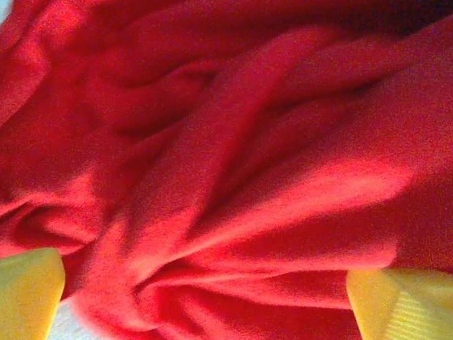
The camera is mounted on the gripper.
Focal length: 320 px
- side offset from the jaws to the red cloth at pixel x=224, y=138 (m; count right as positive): 0.006
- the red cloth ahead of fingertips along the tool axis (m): 0.022
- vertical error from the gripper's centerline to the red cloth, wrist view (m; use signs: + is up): 0.032
